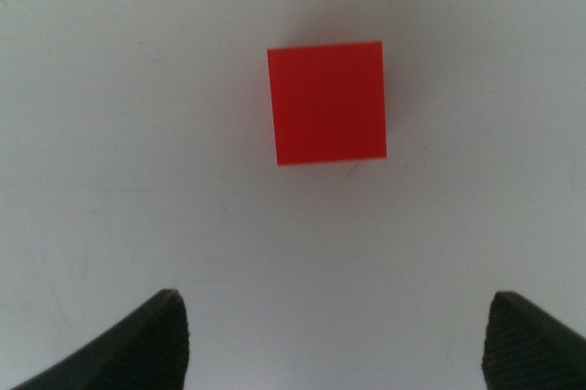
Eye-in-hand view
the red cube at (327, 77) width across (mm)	47
